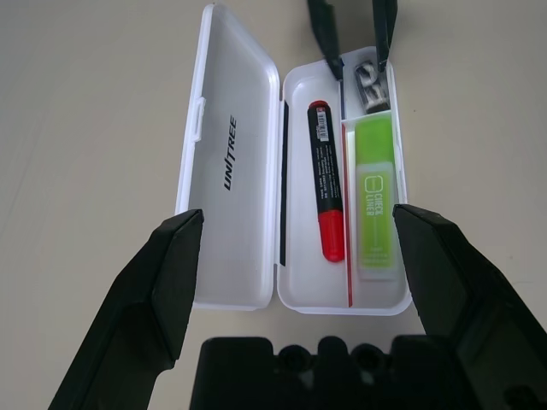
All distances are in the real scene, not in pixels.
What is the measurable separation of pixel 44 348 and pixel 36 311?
0.04 m

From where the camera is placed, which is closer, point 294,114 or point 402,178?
point 402,178

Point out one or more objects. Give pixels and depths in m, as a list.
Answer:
- lime-green highlighter (375, 206): 0.224 m
- flat white hard-plastic pencil case (256, 282): 0.222 m

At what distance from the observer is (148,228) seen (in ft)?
1.03

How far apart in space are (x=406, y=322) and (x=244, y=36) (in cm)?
22.7

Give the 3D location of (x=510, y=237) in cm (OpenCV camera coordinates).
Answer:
(13.7, 1.8, 19.3)

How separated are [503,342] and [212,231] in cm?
15.2

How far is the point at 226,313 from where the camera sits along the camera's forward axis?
0.829 feet

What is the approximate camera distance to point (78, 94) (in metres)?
0.44

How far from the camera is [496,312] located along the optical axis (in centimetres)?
7.2

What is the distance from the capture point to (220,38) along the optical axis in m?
0.23

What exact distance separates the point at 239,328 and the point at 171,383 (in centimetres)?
7.1

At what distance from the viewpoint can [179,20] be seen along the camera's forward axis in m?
0.40

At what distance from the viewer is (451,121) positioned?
22.9 centimetres

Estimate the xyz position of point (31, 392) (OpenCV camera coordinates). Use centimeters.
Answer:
(-22.4, 17.2, 30.9)

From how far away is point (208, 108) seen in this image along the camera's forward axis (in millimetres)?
209

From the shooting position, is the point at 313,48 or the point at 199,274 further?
the point at 313,48

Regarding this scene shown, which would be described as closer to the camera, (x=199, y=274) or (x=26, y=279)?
(x=199, y=274)
